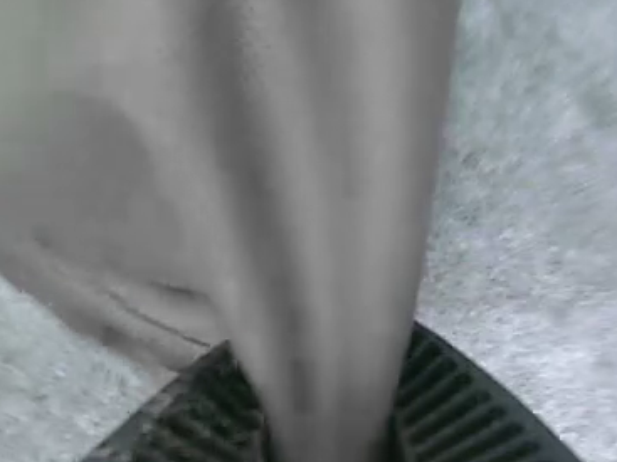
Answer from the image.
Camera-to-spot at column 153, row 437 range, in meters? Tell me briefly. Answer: Estimated at 0.099m.
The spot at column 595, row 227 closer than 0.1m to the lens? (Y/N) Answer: N
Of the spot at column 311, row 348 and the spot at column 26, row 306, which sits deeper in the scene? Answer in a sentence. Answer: The spot at column 26, row 306 is deeper.
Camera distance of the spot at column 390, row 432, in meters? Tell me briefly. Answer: Somewhere near 0.109m.
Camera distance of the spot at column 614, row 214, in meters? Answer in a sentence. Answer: The camera is 0.204m from the spot at column 614, row 214.
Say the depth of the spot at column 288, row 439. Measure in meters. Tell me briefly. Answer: Around 0.114m.
